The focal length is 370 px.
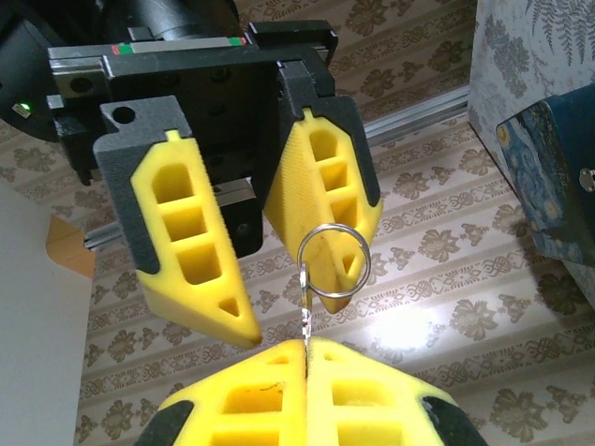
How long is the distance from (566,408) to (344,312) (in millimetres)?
345

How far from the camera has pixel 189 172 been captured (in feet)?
0.328

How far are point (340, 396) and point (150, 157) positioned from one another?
7.4cm

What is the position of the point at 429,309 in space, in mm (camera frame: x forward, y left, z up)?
(616, -225, -147)

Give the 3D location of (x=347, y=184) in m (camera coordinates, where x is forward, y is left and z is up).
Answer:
(0.125, -0.017, 0.013)

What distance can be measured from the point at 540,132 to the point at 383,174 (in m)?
0.414

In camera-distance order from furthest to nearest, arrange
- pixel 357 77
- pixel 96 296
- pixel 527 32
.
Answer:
pixel 96 296 > pixel 357 77 > pixel 527 32

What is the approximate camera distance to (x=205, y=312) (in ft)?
0.321

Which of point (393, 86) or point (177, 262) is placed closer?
point (177, 262)

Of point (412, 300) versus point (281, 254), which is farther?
point (281, 254)

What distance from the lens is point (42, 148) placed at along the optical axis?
698 millimetres

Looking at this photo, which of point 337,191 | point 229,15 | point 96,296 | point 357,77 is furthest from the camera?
point 96,296

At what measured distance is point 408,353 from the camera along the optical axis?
1.952 feet

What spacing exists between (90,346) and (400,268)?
0.688m

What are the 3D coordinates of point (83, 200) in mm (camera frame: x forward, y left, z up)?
(828, 485, 52)

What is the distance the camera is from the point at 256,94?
0.131 meters

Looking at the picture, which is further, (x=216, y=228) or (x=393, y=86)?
(x=393, y=86)

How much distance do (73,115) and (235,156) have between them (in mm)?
61

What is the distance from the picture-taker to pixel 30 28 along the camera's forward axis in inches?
6.36

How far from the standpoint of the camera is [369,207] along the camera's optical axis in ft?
0.405

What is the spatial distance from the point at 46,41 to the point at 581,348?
0.685 meters

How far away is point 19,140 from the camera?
67.5 cm

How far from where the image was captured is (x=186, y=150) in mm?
100
